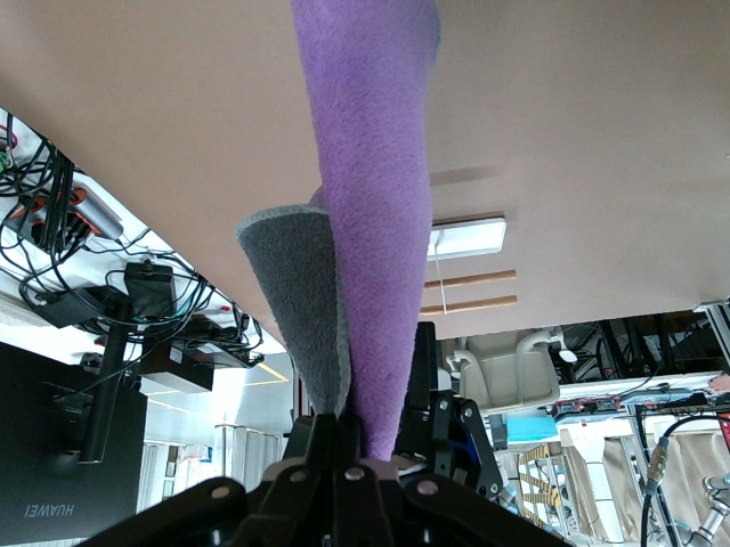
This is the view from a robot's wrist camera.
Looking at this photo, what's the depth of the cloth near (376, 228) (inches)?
6.1 inches.
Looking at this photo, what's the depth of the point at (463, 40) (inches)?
17.3 inches.
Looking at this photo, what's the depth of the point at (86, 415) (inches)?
37.6 inches.
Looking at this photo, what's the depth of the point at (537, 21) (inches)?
16.7 inches.
